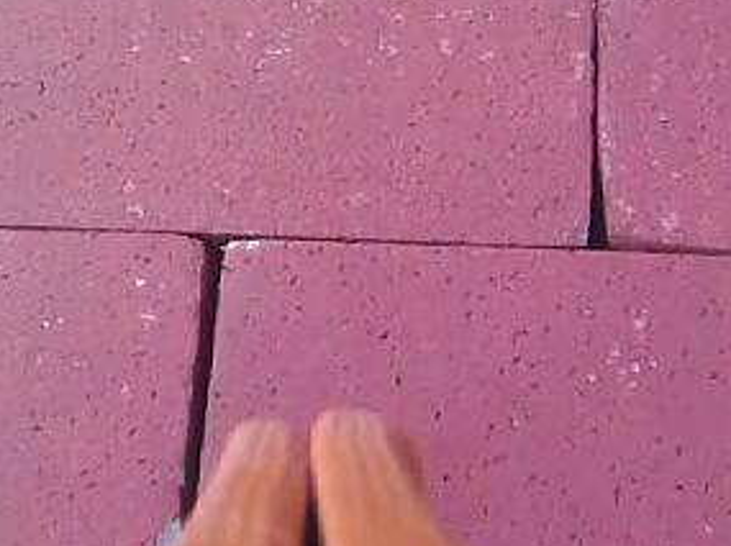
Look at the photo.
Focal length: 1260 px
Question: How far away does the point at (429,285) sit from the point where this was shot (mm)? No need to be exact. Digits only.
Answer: 381

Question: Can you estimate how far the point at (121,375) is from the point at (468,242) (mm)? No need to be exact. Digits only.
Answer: 113

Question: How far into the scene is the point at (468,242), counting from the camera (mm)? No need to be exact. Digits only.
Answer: 384

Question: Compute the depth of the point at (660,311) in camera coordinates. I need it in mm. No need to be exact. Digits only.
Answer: 371

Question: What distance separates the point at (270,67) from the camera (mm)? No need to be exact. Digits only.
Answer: 407

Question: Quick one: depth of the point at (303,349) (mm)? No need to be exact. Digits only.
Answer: 380

